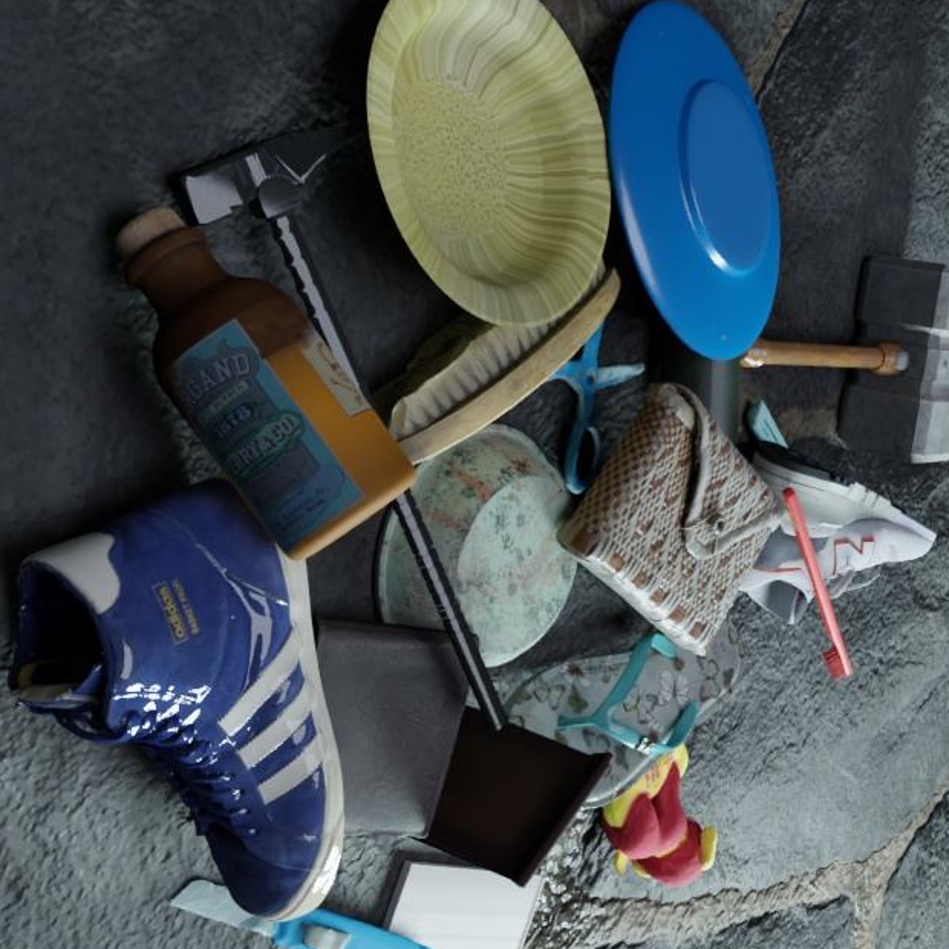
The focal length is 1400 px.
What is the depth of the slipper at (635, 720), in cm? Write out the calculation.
Opposite edges: (559, 743), (728, 622)
Physical size across the line of sight ≈ 14.3 cm
Apparent size = √((728 - 559)² + (743 - 622)²) = 208 px
Distance = focal length × physical size / apparent size = 1400 × 14.3 / 208 = 96.2 cm
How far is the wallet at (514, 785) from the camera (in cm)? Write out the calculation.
Opposite edges: (461, 718), (607, 767)
Physical size across the line of sight ≈ 8.9 cm
Apparent size = √((607 - 461)² + (767 - 718)²) = 154 px
Distance = focal length × physical size / apparent size = 1400 × 8.9 / 154 = 80.9 cm
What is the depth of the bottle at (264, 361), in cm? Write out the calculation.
Opposite edges: (137, 215), (360, 524)
Physical size across the line of sight ≈ 16.5 cm
Apparent size = √((360 - 137)² + (524 - 215)²) = 381 px
Distance = focal length × physical size / apparent size = 1400 × 16.5 / 381 = 60.6 cm
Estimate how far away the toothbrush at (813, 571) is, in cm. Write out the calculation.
Opposite edges: (785, 487), (842, 678)
Physical size across the line of sight ≈ 15.1 cm
Apparent size = √((842 - 785)² + (678 - 487)²) = 199 px
Distance = focal length × physical size / apparent size = 1400 × 15.1 / 199 = 106.2 cm
